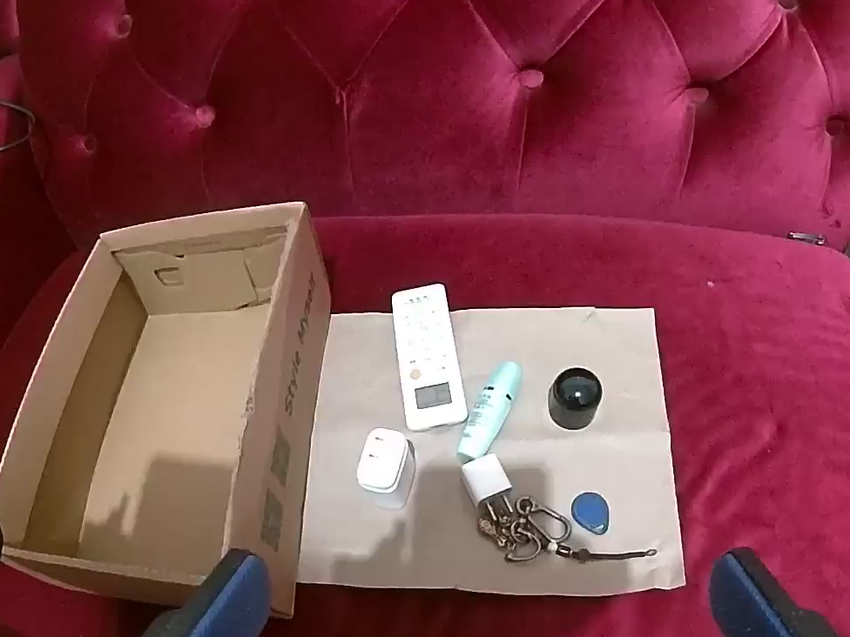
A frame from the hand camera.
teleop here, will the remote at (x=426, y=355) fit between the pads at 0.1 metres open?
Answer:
yes
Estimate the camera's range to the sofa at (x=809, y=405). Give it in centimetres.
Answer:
around 43.7 centimetres
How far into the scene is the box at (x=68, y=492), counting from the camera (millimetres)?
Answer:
around 340 millimetres
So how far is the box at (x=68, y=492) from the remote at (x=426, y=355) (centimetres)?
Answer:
around 33.5 centimetres
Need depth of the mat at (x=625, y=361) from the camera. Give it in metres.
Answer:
around 0.445 metres
